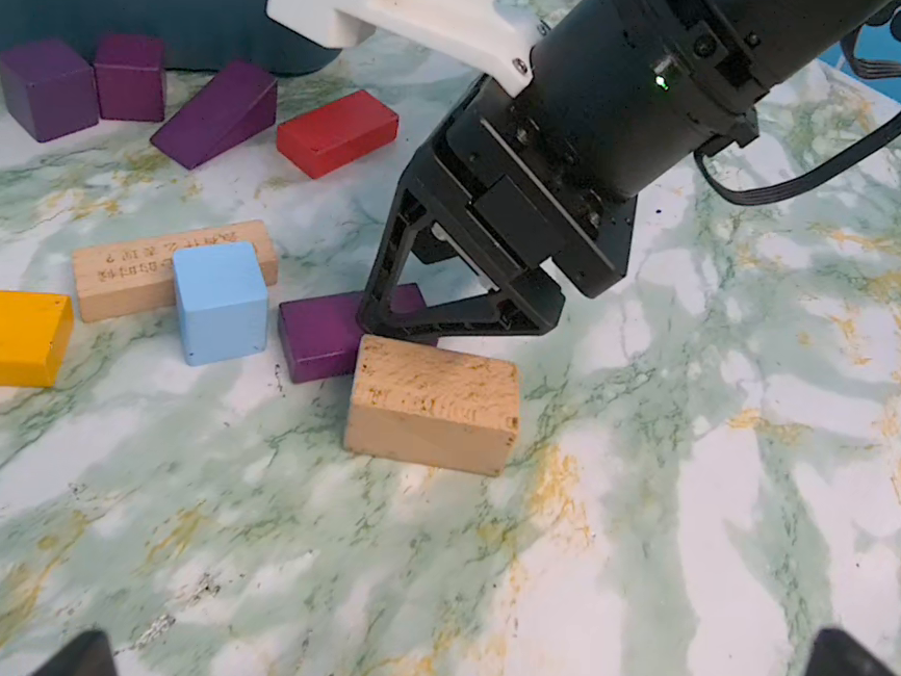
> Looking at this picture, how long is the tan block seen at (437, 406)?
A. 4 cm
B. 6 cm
B.
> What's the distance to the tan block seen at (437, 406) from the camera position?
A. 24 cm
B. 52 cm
A.
